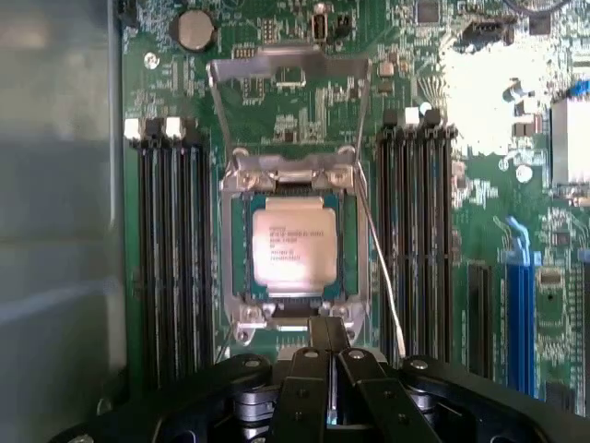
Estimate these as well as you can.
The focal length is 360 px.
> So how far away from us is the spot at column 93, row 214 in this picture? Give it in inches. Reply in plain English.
Seen from the camera, the spot at column 93, row 214 lies at a depth of 6.7 in.
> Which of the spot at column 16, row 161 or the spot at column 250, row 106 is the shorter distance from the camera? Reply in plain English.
Depth-wise, of the spot at column 16, row 161 and the spot at column 250, row 106, the nearer is the spot at column 16, row 161.
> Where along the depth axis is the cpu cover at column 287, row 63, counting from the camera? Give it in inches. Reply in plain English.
The range from the camera to the cpu cover at column 287, row 63 is 5.1 in.
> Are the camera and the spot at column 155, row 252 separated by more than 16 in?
No
